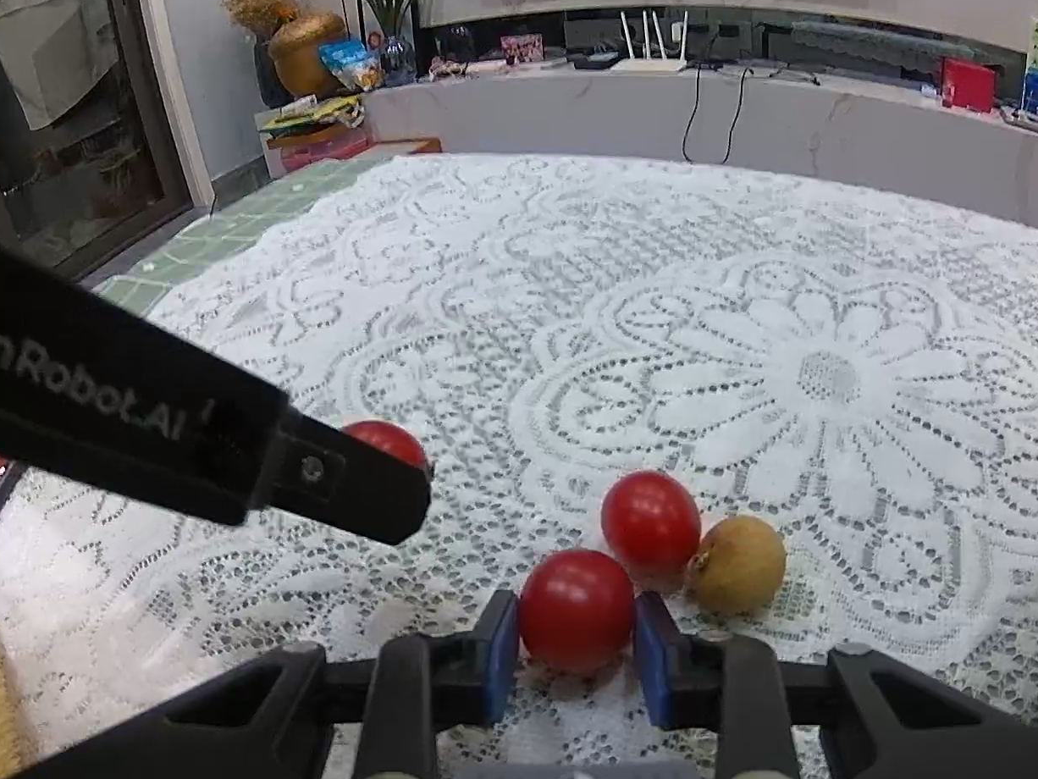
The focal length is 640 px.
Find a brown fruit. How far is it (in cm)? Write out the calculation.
Location: (736, 571)
Endpoints: (716, 612), (761, 521)
Apparent span = sqrt((761 - 716)**2 + (612 - 521)**2) = 102 px
True span ~ 2.8 cm
Distance from the camera = focal length * true span / apparent span = 640 * 2.8 / 102 = 17.6 cm
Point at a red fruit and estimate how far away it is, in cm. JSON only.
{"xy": [576, 613], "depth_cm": 13.4}
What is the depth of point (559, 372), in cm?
27.1
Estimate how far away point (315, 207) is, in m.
0.508
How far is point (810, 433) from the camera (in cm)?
22.8
